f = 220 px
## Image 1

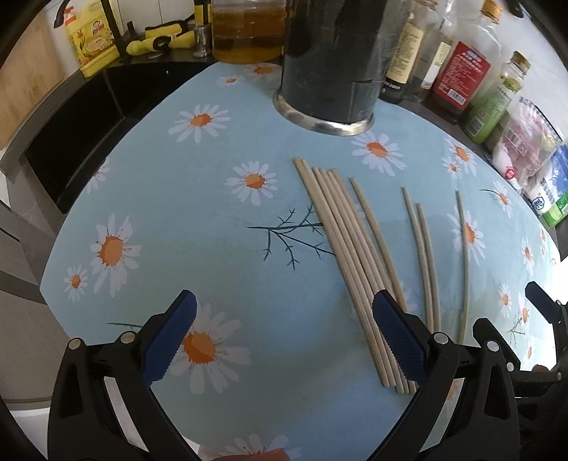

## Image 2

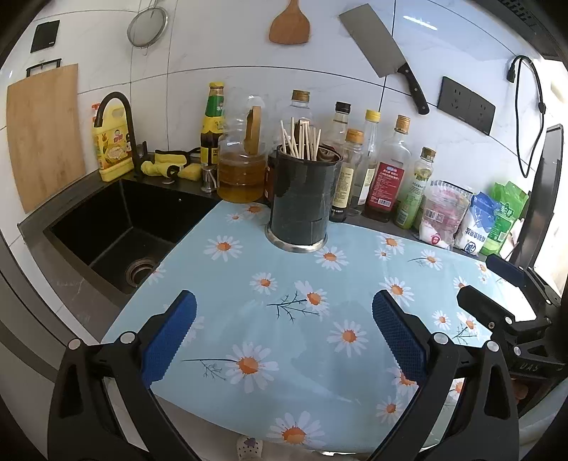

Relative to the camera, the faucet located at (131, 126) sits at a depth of 461 mm.
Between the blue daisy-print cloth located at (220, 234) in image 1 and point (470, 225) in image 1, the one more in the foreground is the blue daisy-print cloth located at (220, 234) in image 1.
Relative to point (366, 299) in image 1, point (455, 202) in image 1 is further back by 45 mm.
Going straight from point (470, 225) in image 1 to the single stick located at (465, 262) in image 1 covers 50 mm.
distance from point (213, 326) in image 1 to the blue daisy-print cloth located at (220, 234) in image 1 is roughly 64 mm
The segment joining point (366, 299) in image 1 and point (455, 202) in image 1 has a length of 159 mm.
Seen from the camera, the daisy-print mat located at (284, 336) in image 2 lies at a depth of 249 mm.
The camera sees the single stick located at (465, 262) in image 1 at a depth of 156 mm.
